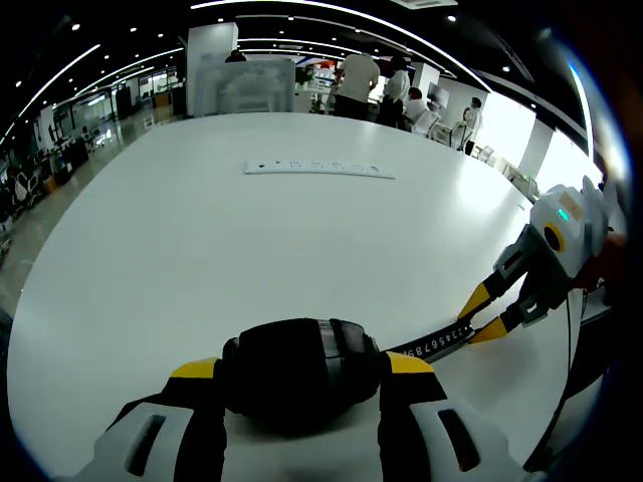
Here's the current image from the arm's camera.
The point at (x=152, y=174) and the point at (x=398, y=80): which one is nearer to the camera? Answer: the point at (x=152, y=174)
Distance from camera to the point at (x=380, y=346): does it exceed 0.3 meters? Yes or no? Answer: no
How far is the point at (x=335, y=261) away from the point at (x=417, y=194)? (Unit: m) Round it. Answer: 0.26 meters
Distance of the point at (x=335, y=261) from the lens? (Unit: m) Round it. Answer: 0.22 meters
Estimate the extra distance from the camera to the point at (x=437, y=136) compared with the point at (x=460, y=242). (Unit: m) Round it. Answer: 2.49 meters
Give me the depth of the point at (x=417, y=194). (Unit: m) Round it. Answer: 0.36 meters
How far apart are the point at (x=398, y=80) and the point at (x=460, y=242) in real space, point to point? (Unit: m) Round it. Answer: 3.32 meters
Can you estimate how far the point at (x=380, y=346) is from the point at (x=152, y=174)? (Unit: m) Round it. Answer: 0.46 meters
